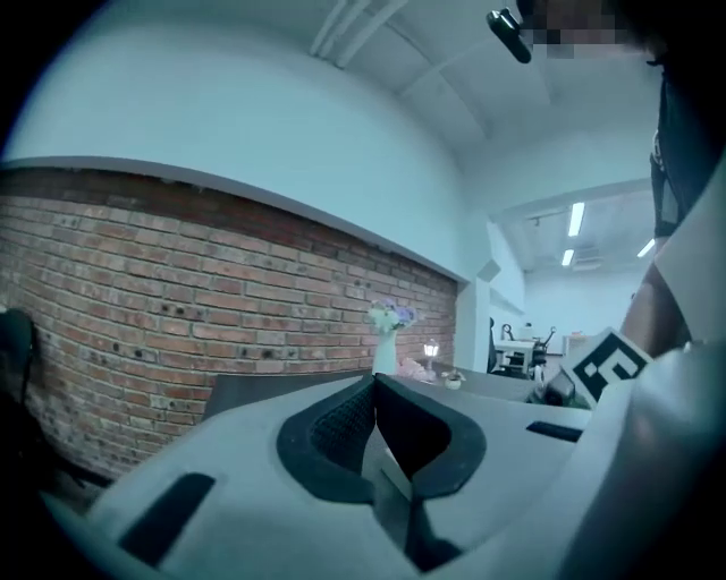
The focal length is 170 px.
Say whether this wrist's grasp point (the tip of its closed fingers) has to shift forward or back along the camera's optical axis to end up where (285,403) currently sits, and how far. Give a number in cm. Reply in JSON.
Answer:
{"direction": "back", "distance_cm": 4.0}

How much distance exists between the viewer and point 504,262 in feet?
8.138

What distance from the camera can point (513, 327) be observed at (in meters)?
3.297

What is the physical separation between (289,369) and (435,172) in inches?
68.13

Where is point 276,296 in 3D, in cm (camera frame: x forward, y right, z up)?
(63.1, -35.8, -2.4)

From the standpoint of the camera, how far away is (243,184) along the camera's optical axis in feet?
1.506

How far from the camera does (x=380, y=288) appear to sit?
958 millimetres

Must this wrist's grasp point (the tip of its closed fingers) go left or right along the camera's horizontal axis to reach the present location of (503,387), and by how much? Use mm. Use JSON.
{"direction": "right", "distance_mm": 597}

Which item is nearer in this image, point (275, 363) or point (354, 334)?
point (275, 363)

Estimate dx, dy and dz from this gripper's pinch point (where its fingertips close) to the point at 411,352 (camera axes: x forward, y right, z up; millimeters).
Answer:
(963, 284, -361)

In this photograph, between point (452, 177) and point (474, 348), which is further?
point (452, 177)

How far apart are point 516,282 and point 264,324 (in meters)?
4.605

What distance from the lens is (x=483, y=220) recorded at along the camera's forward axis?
138.6 centimetres

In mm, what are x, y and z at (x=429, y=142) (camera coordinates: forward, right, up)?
(1292, 601, 1431)

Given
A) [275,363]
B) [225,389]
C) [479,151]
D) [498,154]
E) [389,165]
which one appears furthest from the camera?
[479,151]

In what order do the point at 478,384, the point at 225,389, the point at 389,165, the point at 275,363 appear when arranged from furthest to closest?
the point at 389,165 > the point at 478,384 > the point at 275,363 > the point at 225,389

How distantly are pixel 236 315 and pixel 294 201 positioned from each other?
47.5cm

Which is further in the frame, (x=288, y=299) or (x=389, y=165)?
(x=389, y=165)

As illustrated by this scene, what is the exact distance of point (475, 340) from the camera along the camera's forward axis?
4.323 feet

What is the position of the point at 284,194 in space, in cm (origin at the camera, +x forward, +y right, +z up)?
(54.0, -30.0, 34.9)

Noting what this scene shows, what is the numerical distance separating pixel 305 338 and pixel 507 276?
3.359 metres

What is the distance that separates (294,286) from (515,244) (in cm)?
457.3

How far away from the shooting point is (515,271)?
320.1 centimetres

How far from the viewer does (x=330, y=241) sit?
0.792 meters

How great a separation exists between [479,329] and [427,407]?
166.1 centimetres

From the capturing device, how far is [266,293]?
60.8 centimetres

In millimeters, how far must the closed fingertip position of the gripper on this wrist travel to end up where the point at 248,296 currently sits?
643
